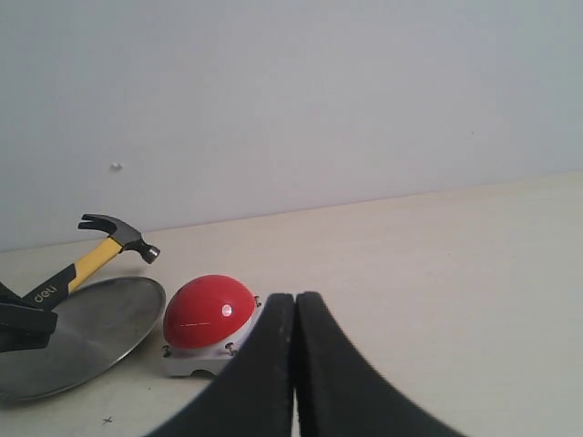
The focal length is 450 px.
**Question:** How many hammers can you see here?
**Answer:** There is one hammer.

**Question:** distance from camera to the button at (208,312) (millimetres)? A rough figure will do. Number only.
**Answer:** 415

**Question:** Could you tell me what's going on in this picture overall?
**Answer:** A pale tabletop stands against a plain light wall, with most of its right side empty. On the left are a hammer with a yellow and black handle, a dark grey round dish-like object and a big red dome button on a light base. Black parts, probably belonging to the gripper, show at the left edge and bottom of the view.

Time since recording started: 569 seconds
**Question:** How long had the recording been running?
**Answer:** 569 seconds

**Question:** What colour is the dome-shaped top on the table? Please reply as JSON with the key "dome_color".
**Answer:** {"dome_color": "red"}

**Question:** please estimate depth for the surface at (514,317)
Measure in millimetres. A rough figure will do. Number only.
**Answer:** 409

**Question:** please estimate depth for the surface at (363,266)
Measure in millimetres. A rough figure will do. Number only.
**Answer:** 542

**Question:** I need to know which is nearer the camera, the surface at (320,86) or the surface at (150,334).
**Answer:** surface at (150,334)

